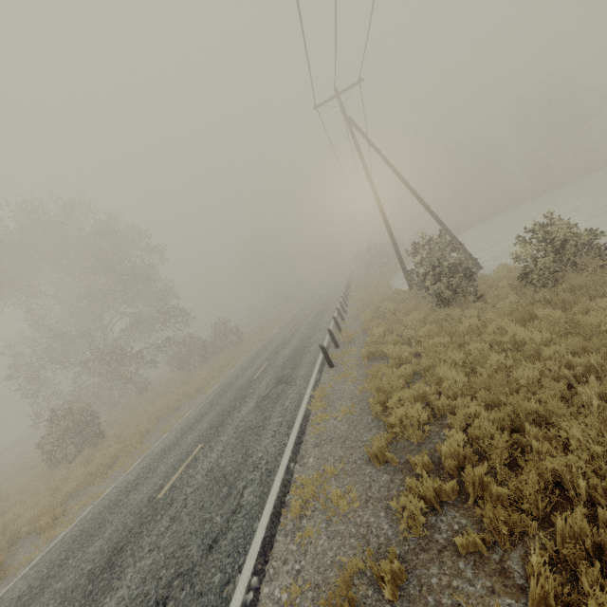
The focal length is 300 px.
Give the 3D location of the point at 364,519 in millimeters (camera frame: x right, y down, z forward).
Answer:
(936, 3302, 4645)

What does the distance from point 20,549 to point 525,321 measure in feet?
53.4

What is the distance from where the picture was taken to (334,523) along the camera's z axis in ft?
15.9

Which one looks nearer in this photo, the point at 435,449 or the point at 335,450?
the point at 435,449

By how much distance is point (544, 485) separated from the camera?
3756 mm

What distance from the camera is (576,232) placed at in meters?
8.62

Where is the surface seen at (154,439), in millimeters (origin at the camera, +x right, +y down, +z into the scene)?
(-6898, 6285, 14016)

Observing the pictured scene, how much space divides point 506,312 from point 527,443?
16.7 ft

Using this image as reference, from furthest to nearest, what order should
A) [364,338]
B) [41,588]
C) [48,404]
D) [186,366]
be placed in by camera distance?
[186,366] → [48,404] → [364,338] → [41,588]

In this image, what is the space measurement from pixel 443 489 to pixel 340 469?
223 centimetres

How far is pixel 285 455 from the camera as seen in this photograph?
7.10 m

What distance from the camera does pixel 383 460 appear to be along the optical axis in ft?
18.4

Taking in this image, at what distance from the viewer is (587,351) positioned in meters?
5.75

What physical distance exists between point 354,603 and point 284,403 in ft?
23.0

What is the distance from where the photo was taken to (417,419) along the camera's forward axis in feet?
19.7

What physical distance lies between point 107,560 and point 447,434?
285 inches

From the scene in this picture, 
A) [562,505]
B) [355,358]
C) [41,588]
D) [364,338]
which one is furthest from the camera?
[364,338]

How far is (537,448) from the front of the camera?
434 centimetres

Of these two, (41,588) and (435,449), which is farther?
(41,588)

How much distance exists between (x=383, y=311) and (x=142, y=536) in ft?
43.9

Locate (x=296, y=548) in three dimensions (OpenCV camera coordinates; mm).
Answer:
(-110, 3799, 4703)

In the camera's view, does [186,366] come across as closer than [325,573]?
No

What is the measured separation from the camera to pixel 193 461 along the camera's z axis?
29.1 feet
